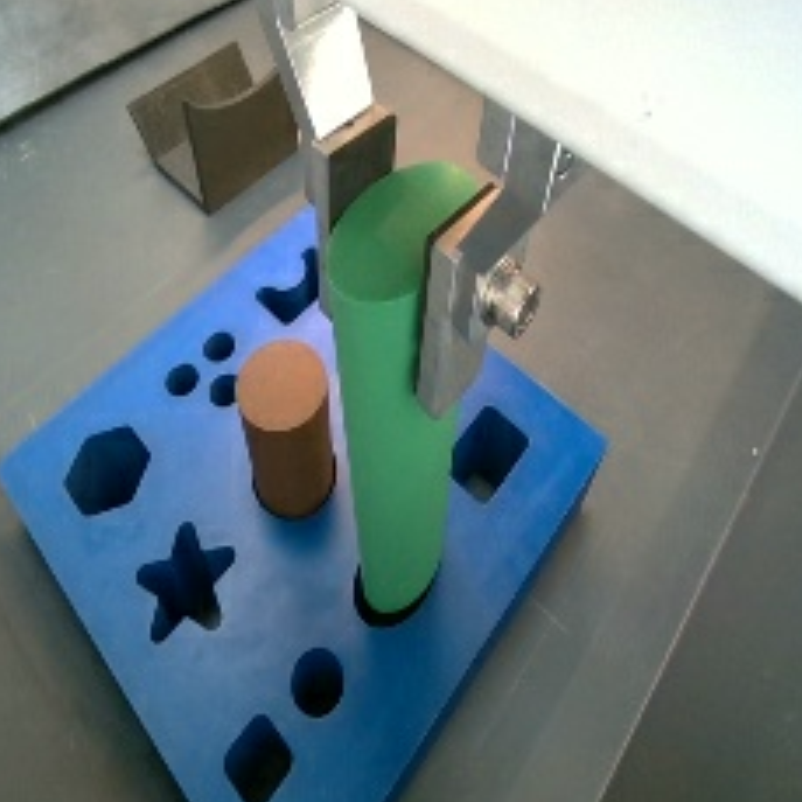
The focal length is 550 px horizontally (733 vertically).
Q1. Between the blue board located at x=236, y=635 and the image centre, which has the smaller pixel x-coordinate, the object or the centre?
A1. the object

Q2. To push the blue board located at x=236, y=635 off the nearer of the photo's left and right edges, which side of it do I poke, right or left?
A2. right

